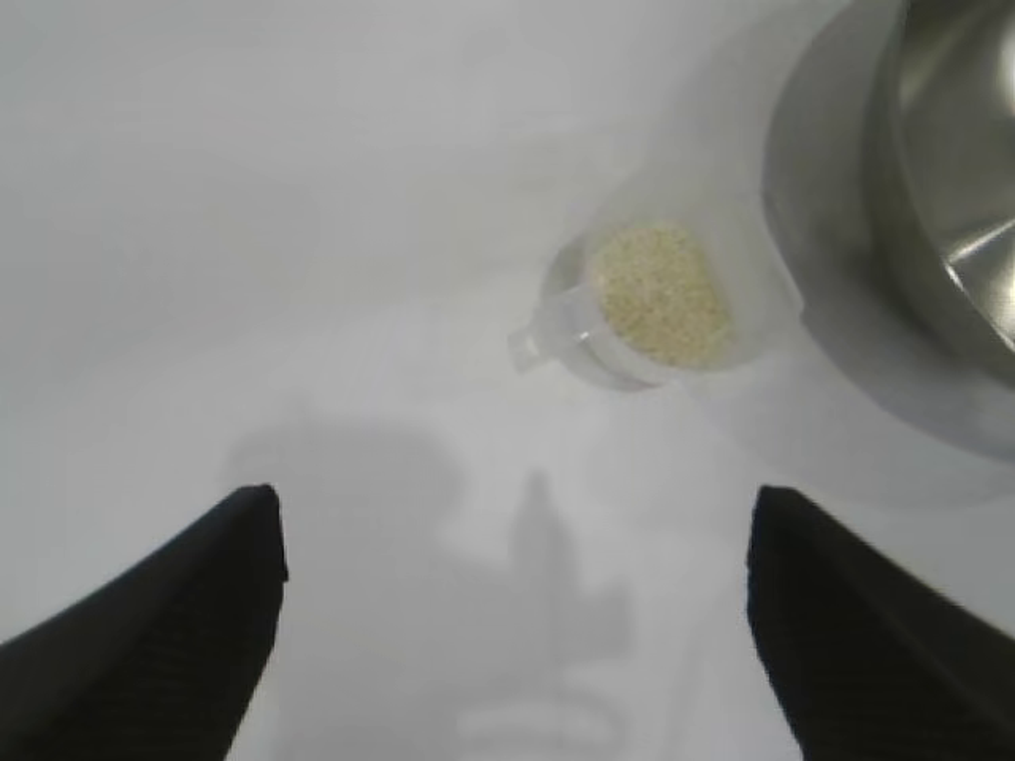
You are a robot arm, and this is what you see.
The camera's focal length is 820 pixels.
- If each had a box made to fit it snugly and you swapped their boxes, which would not fit in its new box, the rice or the container @ x=752, y=281?
- The container
- If the container @ x=752, y=281 were laid flat and centered on top of the rice, would it overhang the edges?
- Yes
